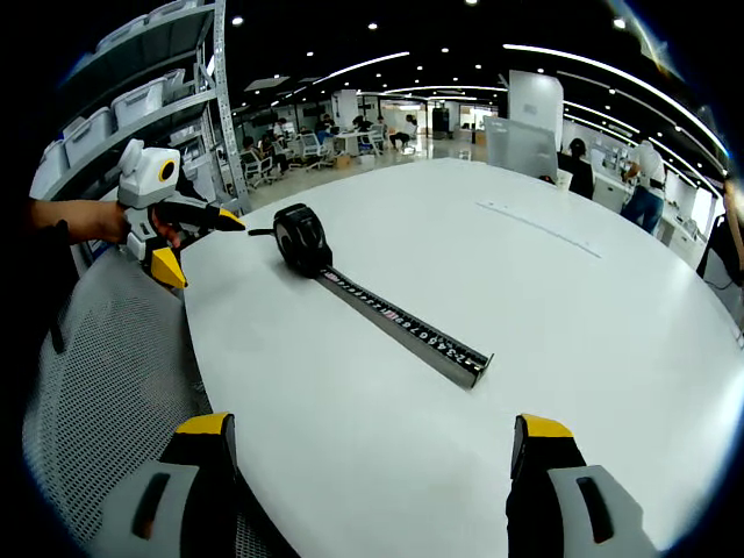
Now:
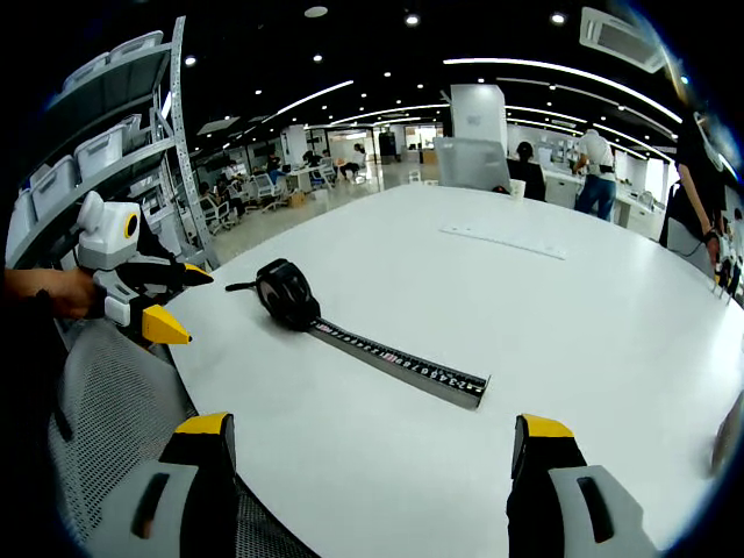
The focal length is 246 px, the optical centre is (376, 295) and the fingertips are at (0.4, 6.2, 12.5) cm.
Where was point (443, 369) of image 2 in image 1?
[444, 337]
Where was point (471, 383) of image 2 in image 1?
[470, 359]
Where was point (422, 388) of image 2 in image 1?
[418, 355]
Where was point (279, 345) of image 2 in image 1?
[286, 290]
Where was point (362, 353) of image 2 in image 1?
[364, 307]
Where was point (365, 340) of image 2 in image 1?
[370, 293]
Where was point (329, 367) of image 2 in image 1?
[331, 318]
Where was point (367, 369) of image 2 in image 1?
[367, 324]
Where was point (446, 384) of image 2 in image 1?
[444, 354]
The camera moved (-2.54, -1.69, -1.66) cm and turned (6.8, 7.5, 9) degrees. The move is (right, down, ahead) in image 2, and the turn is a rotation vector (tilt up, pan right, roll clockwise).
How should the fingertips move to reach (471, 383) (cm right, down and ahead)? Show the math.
In image 1: (470, 359)
Lens distortion: too large to triangulate
Depth ≈ 20.4 cm
Right of the camera ≈ 8.7 cm
Down from the camera ≈ 8.1 cm
From the fingertips = (right, down, depth) - fingertips = (8.7, 8.1, 20.4) - (0.4, 6.2, 12.5) = (8.3, 1.9, 7.9) cm
Would the fingertips close on that exact spot? no
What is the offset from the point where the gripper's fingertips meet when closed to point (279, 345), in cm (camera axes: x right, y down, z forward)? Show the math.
In image 1: (286, 290)
Lens distortion: too large to triangulate
Depth ≈ 29.5 cm
Right of the camera ≈ -12.5 cm
Down from the camera ≈ 6.5 cm
From the fingertips = (right, down, depth) - fingertips = (-12.5, 6.5, 29.5) - (0.4, 6.2, 12.5) = (-12.9, 0.3, 17.0) cm
Would the fingertips close on that exact spot? no
